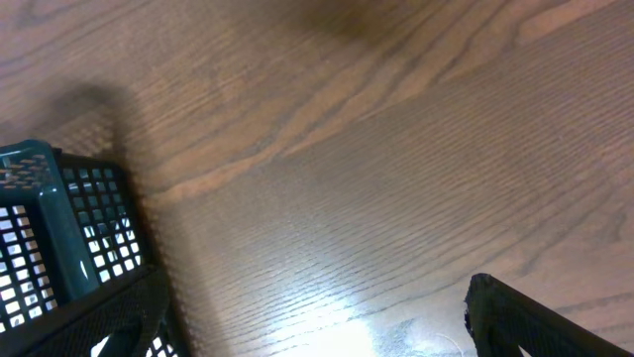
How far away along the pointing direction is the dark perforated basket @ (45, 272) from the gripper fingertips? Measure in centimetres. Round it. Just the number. 17
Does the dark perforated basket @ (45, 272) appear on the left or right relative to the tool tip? left
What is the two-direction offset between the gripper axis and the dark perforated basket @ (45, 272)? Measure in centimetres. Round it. left by 26 / down by 14
